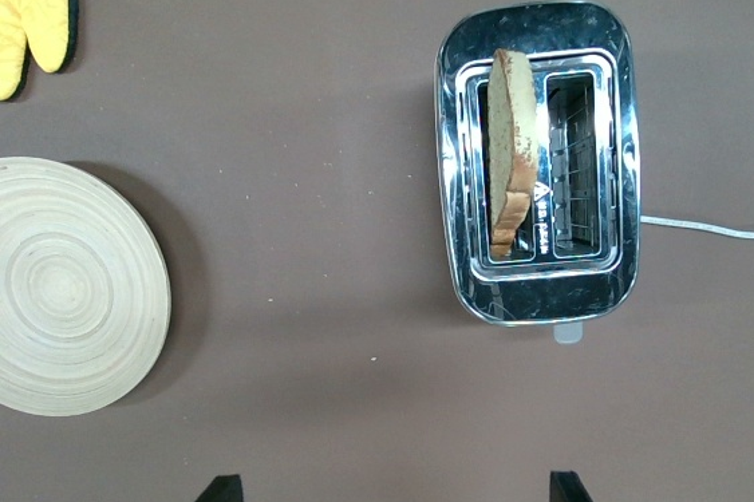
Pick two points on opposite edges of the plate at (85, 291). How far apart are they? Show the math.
Real span ≈ 29.0 cm
Opposite edges: (85, 172), (85, 412)
Span in pixels = 412 - 172 = 240 px
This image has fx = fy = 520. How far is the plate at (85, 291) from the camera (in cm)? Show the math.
Distance = focal length · real span / span in pixels = 520 · 29.0 / 240 = 62.8 cm
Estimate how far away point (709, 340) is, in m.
0.601
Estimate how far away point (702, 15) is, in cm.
54.4
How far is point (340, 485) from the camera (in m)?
0.658
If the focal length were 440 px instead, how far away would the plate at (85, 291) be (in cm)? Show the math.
Distance = focal length · real span / span in pixels = 440 · 29.0 / 240 = 53.2 cm
